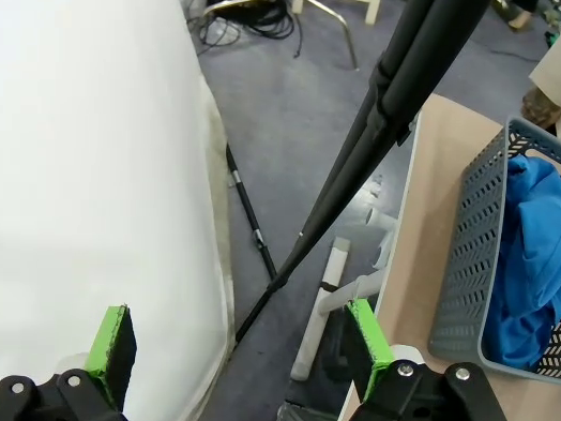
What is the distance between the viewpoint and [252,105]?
4.980ft

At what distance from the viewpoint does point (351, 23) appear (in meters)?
1.723

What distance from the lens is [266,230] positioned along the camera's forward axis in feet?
4.507

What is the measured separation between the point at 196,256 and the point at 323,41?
1.231 meters

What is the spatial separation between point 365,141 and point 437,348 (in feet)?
0.905

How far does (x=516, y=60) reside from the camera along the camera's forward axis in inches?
71.87

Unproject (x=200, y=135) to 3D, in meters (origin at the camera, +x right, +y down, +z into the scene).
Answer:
(-0.276, -0.261, 1.315)

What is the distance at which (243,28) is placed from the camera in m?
1.643

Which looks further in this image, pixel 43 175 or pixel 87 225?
pixel 87 225

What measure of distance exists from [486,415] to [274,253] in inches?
50.50

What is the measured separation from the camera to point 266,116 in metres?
1.510

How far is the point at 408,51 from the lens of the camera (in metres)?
0.205

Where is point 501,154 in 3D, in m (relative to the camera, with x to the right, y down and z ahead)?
(0.263, -0.065, 0.408)

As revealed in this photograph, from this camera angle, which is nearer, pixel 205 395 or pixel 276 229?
pixel 205 395

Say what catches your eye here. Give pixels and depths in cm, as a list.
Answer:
- tripod leg (378,124): 26.0 cm

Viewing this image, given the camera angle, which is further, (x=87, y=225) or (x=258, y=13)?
(x=258, y=13)

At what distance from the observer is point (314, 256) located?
137.9cm

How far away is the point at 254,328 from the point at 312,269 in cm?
29.0
